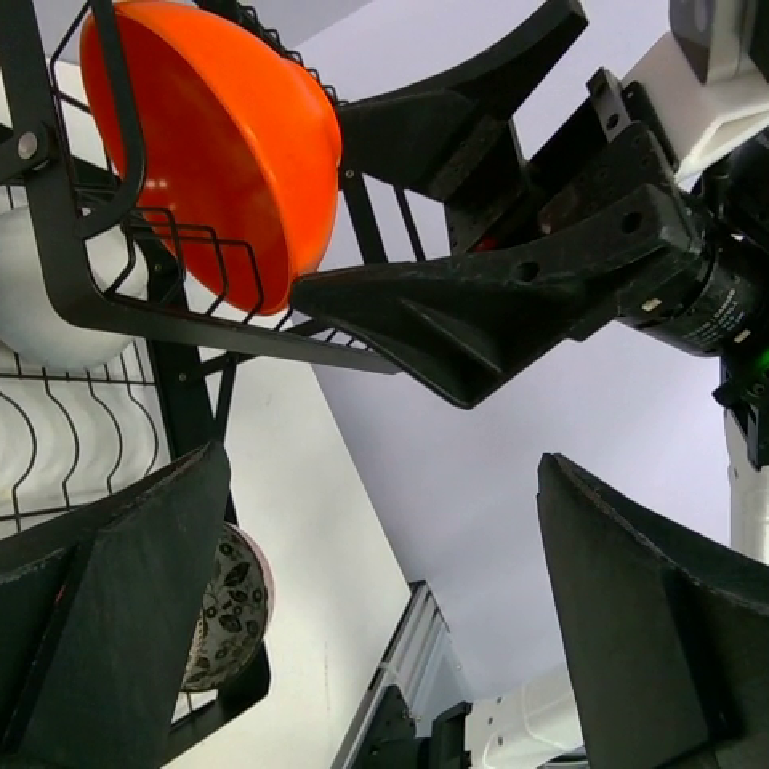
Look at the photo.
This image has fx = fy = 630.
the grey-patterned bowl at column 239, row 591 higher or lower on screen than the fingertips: lower
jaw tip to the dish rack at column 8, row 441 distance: 34 centimetres
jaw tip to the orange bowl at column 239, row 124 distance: 11 centimetres
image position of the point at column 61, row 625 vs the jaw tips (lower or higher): lower
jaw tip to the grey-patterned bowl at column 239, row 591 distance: 30 centimetres
